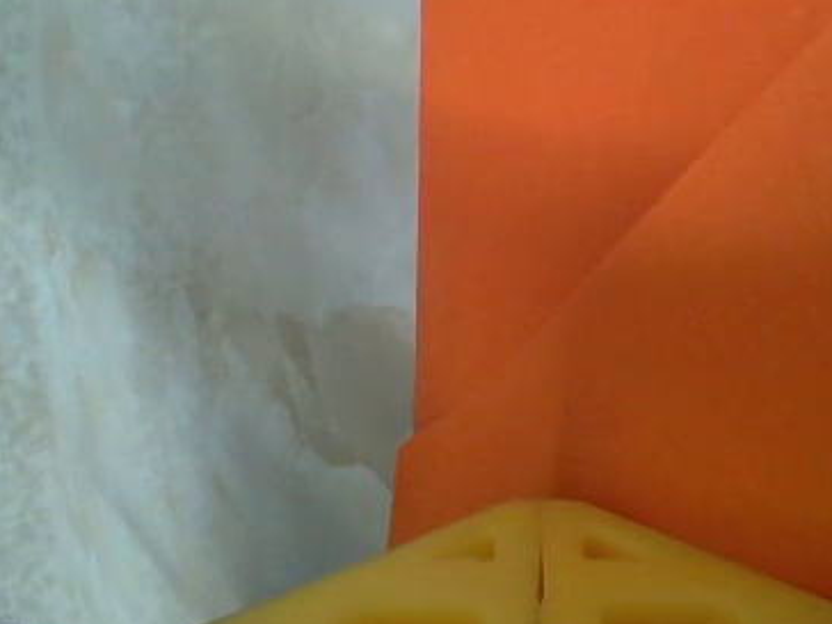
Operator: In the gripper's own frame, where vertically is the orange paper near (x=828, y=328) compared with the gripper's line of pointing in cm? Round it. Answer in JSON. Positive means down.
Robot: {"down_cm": -3}
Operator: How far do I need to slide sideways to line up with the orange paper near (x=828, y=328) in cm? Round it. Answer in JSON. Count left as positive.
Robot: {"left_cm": -2}
